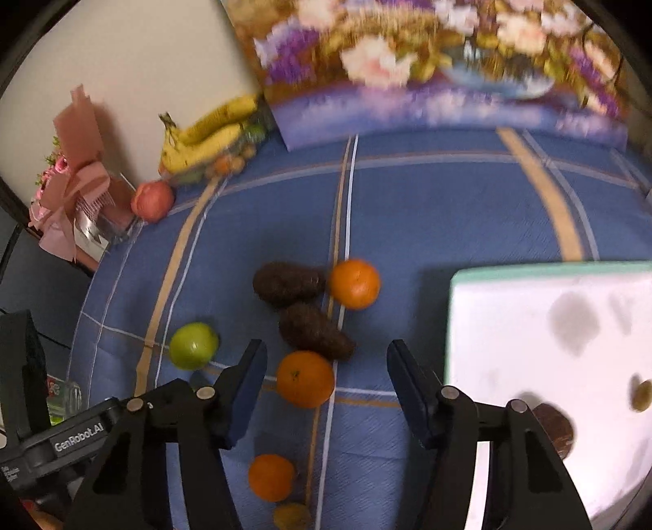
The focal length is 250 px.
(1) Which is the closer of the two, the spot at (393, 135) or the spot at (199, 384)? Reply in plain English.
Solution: Comparing the spot at (393, 135) with the spot at (199, 384), the nearer to the camera is the spot at (199, 384).
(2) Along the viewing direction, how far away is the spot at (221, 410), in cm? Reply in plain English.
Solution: From the viewpoint of this photo, the spot at (221, 410) is 6.8 cm away.
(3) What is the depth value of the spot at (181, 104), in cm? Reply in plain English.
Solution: The distance from the camera to the spot at (181, 104) comes out to 30.4 cm.
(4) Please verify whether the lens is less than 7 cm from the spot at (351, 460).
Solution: no
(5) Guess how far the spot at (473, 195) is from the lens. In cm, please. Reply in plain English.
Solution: The spot at (473, 195) has a depth from the camera of 18.4 cm.
